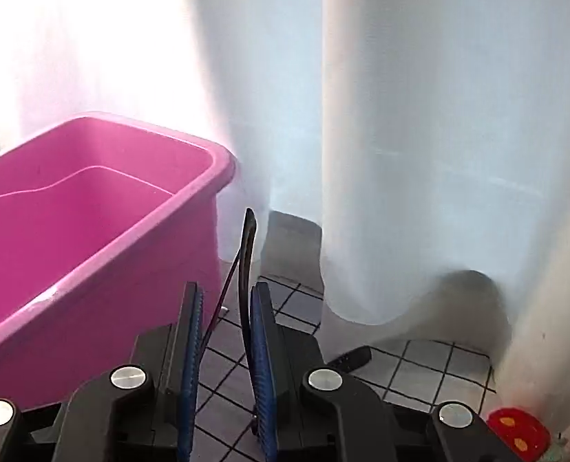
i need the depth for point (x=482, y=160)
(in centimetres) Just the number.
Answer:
29.6
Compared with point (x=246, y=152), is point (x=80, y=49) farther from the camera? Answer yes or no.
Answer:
Yes.
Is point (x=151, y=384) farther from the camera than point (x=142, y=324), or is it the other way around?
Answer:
point (x=142, y=324)
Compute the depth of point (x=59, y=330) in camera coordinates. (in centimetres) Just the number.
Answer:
23.8
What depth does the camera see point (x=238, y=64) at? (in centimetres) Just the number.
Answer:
29.2
